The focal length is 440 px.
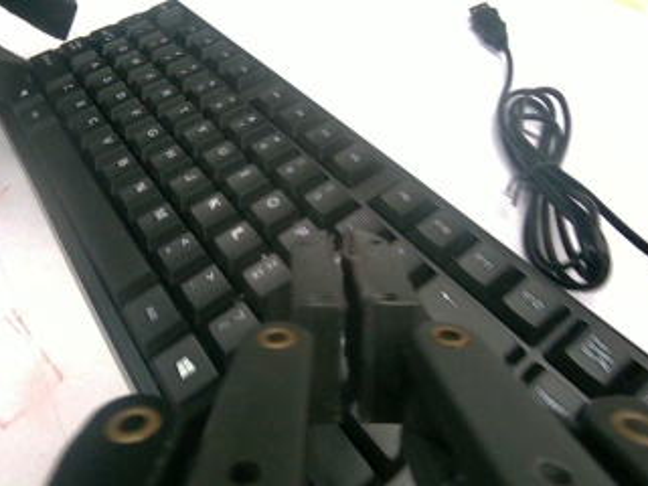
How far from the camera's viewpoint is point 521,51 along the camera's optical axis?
0.27 m

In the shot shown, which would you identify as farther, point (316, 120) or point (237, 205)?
point (316, 120)

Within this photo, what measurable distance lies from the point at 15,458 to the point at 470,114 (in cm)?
24.4

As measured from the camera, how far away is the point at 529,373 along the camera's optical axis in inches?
5.20

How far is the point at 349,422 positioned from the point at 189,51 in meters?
0.22

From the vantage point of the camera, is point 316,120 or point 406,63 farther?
point 406,63

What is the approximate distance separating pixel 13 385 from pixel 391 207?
150 millimetres

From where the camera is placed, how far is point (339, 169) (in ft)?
0.59

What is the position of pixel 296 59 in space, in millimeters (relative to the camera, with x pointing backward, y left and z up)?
(-267, 17, 112)

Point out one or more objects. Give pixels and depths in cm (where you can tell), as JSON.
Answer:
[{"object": "cable", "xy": [545, 171]}, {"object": "keyboard", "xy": [175, 171], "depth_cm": 18.3}, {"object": "loose plug", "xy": [489, 15]}]

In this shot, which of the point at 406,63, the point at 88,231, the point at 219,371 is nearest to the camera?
the point at 219,371

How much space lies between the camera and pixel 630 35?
27.9 cm

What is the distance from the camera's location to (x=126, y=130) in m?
0.20

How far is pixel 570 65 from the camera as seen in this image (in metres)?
0.26

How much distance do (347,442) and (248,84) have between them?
177 mm

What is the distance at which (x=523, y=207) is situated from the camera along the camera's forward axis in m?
0.20

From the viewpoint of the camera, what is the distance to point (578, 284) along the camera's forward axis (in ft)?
0.53

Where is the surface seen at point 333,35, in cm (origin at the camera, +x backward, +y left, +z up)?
(-28.2, -0.5, 13.3)
